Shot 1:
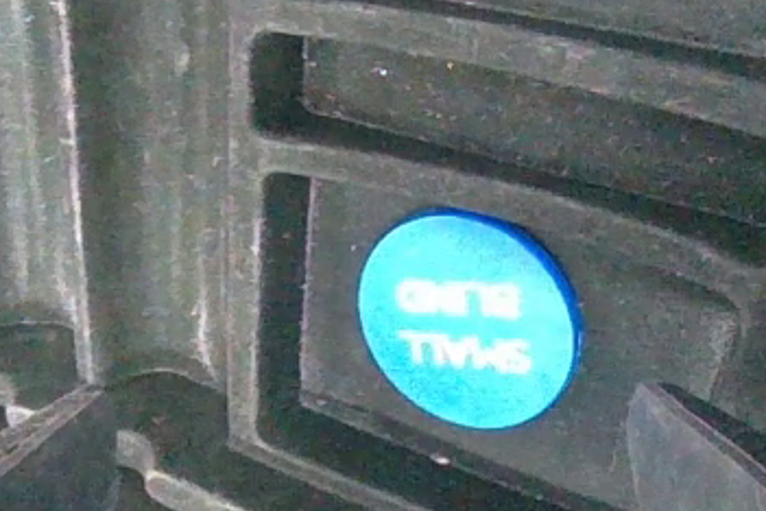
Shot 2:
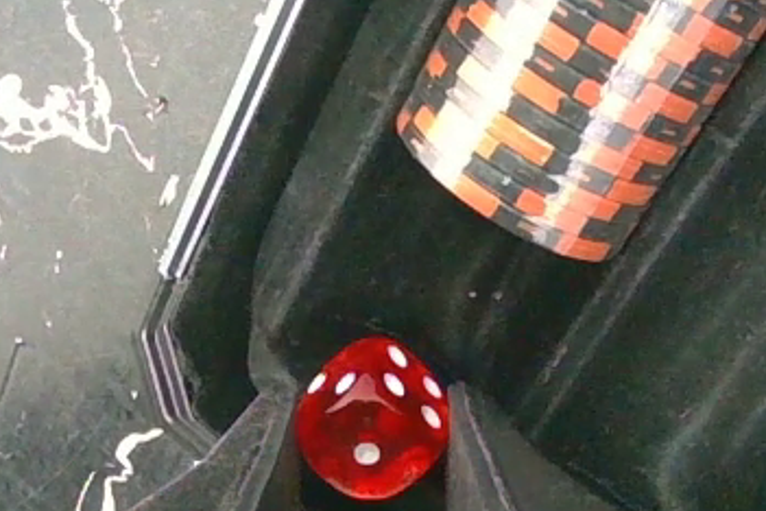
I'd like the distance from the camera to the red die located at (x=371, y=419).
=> I'd say 14.3 cm.
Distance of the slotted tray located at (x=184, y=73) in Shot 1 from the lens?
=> About 21.0 cm from the camera.
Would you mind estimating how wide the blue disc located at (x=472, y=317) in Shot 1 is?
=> That'd be about 4.9 cm.
